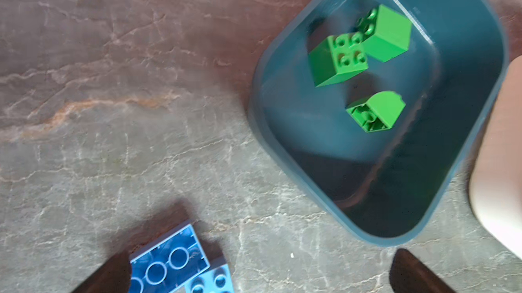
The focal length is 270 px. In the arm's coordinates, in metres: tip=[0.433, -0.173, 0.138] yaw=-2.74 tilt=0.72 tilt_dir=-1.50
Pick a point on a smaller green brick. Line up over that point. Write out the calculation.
Smaller green brick: at (338, 60)
Where the gripper would land: (214, 215)
Error right in the image: about 0.092 m
Error up in the image: about 0.117 m
Image right, in the arm's axes = (cos(yaw), sin(yaw)) = (cos(-2.74), sin(-2.74)) = (-0.920, -0.391)
Image up, in the arm's axes = (-sin(yaw), cos(yaw)) = (0.391, -0.920)
Move = error right * image right + error up * image up = 0.092 * (-0.920, -0.391) + 0.117 * (0.391, -0.920) = (-0.039, -0.144) m
New position = tip + move = (0.433, -0.173) + (-0.039, -0.144) = (0.394, -0.317) m
Length of the move = sqrt((-0.039)^2 + (-0.144)^2) = 0.149 m
Lined up before moving (within 0.02 m)? 0.149 >= 0.02, so no
